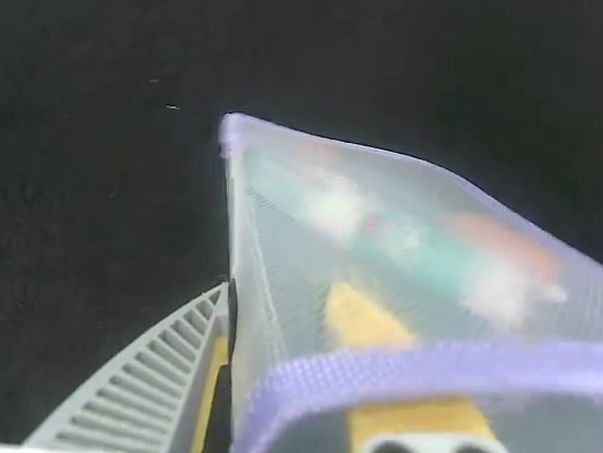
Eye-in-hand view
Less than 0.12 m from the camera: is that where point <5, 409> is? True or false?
false
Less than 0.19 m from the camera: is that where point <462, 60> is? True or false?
false
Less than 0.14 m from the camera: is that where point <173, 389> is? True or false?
true
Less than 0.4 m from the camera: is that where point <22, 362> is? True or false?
true
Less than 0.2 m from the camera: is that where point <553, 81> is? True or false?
false
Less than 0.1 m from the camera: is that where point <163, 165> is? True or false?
false
